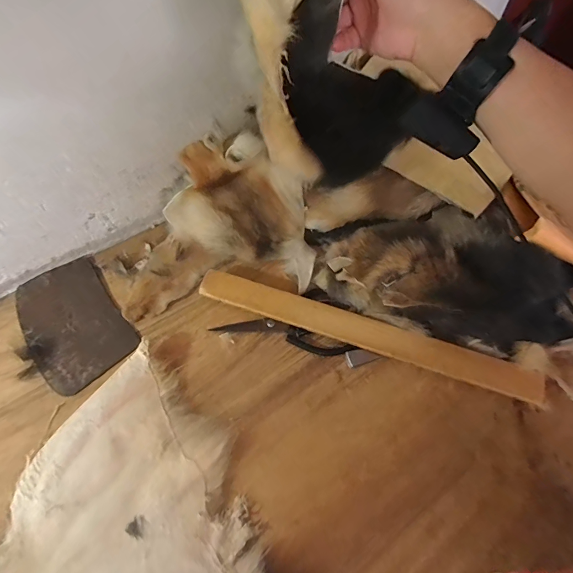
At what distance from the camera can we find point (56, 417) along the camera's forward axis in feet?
1.587

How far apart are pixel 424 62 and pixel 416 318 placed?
308 mm

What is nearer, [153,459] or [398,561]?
[398,561]

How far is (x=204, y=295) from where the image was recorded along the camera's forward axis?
56.0cm

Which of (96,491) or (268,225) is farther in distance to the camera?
(268,225)

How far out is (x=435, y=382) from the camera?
497 millimetres

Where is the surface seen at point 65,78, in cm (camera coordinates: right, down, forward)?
(-25.1, -23.6, 41.0)

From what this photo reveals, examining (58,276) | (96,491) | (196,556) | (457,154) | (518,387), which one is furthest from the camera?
(58,276)

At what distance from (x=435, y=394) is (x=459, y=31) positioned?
410mm

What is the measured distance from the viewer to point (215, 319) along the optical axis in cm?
56.0

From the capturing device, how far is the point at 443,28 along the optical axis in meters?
0.302

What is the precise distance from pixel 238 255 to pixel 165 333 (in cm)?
16.7

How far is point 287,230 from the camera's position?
2.038 feet

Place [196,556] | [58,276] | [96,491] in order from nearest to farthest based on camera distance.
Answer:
1. [196,556]
2. [96,491]
3. [58,276]

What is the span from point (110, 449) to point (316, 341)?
0.304m

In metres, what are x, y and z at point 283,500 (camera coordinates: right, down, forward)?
(-0.004, 0.256, 0.434)

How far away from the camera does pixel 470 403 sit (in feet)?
1.598

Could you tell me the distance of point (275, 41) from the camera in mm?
325

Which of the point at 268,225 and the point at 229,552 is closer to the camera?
the point at 229,552

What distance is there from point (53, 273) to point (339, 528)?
567 millimetres

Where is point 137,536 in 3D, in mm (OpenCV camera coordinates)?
(-167, 280, 405)

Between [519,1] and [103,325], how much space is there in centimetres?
110.1

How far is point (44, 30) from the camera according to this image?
0.373 metres
